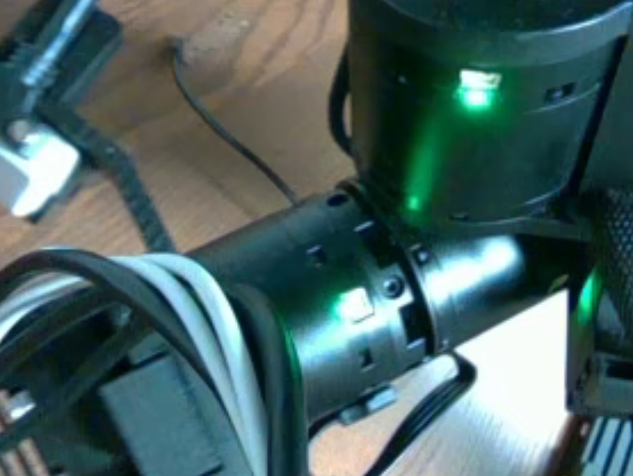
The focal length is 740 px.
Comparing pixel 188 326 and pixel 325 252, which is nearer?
pixel 188 326

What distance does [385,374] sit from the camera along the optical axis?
0.19 m

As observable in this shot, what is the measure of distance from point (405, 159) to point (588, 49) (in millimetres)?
41

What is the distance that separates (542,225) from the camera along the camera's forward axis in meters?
0.17

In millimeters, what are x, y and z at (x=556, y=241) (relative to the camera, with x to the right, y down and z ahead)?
(61, 1, 192)

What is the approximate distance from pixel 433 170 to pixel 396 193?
1.7cm

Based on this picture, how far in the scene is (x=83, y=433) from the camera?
16.3cm

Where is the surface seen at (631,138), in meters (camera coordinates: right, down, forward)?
(0.061, -0.019, 0.147)

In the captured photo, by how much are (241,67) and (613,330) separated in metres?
0.40

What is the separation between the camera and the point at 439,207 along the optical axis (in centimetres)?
16.3

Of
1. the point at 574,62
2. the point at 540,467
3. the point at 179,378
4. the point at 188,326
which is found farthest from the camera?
the point at 540,467

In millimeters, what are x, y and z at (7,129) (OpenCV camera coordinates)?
(-73, -26, 175)

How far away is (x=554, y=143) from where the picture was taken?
0.477 feet

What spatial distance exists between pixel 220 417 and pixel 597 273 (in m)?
0.09

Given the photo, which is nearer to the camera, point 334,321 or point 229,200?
point 334,321

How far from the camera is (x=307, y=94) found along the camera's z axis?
562mm

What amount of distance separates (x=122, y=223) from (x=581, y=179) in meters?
0.31

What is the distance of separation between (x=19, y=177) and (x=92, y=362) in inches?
2.07

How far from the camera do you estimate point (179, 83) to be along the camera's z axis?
0.48 meters

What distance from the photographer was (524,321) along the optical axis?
65.1 centimetres

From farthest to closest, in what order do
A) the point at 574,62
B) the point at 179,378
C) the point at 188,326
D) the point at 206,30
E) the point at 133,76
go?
the point at 206,30
the point at 133,76
the point at 179,378
the point at 574,62
the point at 188,326

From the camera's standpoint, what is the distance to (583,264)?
19.1 cm

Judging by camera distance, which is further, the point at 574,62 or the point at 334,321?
the point at 334,321
